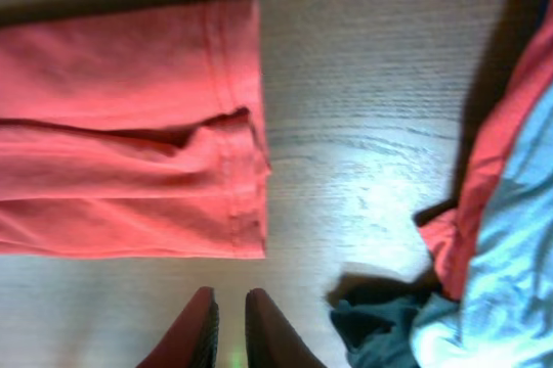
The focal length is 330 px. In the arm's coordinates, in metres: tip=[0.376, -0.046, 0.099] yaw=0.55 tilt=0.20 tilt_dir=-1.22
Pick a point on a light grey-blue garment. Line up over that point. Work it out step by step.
Light grey-blue garment: at (497, 330)
Going straight down, the gripper lands at: (237, 149)
Offset right in the picture: about 0.170 m
Offset up in the picture: about -0.118 m
Picture right, in the arm's axes = (cos(yaw), sin(yaw)) = (cos(0.55), sin(0.55)) = (0.853, 0.523)
Picture up, in the arm's axes = (-sin(yaw), cos(yaw)) = (-0.523, 0.853)
Move = offset right * picture right + offset up * picture up = 0.170 * (0.853, 0.523) + (-0.118) * (-0.523, 0.853) = (0.207, -0.012) m
New position = tip + move = (0.376, -0.046) + (0.207, -0.012) = (0.583, -0.058) m
Distance to move = sqrt(0.207^2 + (-0.012)^2) = 0.207 m
Lined up before the move (within 0.02 m)? 0.207 >= 0.02, so no
